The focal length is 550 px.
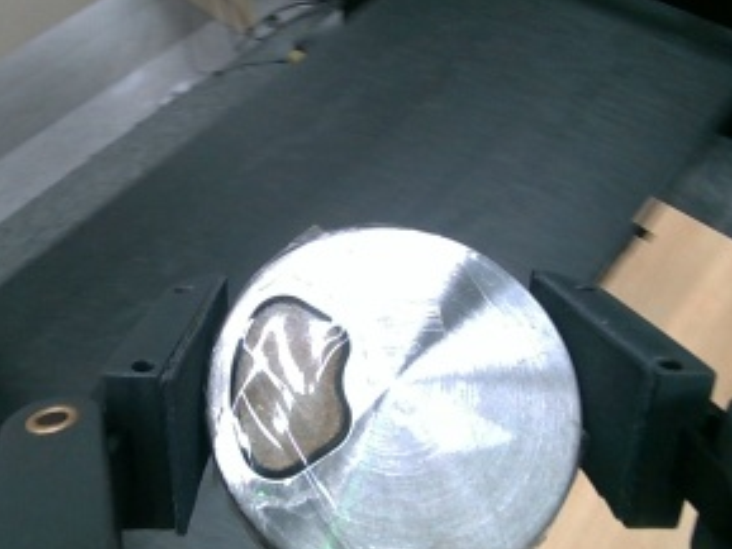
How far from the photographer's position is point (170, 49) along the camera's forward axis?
2.015m

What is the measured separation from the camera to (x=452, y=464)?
0.253 feet

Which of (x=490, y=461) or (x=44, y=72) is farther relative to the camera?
(x=44, y=72)

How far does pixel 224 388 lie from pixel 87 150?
195.0 centimetres

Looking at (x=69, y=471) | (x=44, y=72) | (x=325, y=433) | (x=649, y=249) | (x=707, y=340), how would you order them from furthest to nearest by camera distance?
(x=44, y=72)
(x=649, y=249)
(x=707, y=340)
(x=325, y=433)
(x=69, y=471)

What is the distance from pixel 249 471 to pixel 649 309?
723 millimetres

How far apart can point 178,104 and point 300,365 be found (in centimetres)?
198.3

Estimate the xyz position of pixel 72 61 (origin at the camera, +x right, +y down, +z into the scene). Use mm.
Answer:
(-1053, -764, 1884)

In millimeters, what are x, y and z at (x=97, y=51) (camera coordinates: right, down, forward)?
(-973, -809, 1915)

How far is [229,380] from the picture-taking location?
0.080 meters

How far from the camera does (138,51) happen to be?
1944 mm

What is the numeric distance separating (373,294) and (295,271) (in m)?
0.013

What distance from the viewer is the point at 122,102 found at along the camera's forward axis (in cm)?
187.3

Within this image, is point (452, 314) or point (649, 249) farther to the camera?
point (649, 249)

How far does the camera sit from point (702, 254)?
0.744m

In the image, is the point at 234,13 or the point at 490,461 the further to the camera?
the point at 234,13

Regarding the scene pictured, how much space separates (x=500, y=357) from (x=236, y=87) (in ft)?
6.527

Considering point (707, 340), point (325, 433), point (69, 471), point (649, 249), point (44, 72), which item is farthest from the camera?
point (44, 72)

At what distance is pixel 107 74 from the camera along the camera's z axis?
1.892 meters

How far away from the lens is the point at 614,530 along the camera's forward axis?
57.1cm

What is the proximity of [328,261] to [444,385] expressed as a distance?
2.6 cm

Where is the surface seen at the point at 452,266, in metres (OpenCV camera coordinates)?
(0.013, -0.001, 0.088)

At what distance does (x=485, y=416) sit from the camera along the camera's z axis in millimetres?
80
